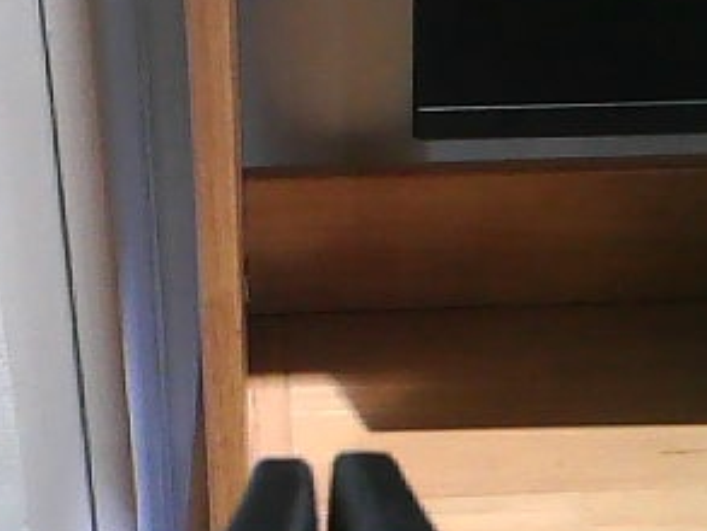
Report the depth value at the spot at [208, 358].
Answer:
410 mm
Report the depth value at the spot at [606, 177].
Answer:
645 mm
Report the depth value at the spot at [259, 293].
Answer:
670 mm
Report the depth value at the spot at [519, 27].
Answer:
460 mm
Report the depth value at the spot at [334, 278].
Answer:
668 mm
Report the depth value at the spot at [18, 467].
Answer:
428 mm
